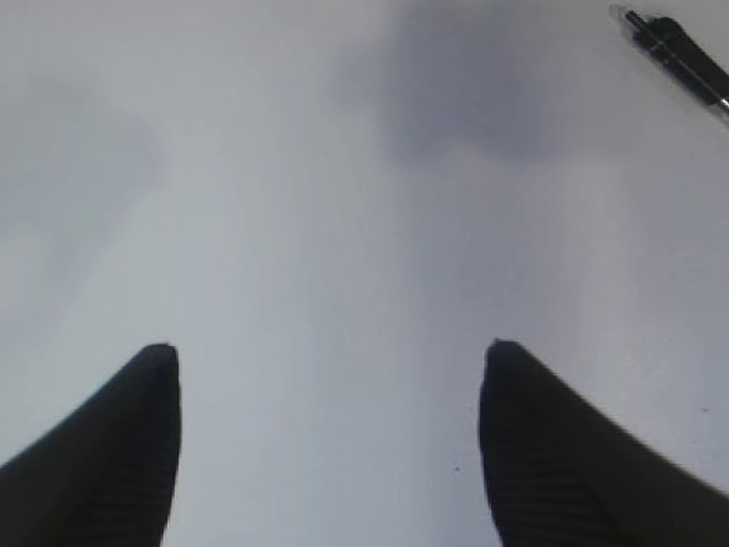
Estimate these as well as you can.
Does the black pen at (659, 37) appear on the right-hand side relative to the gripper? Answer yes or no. yes
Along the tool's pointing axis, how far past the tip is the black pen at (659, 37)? roughly 0.191 meters
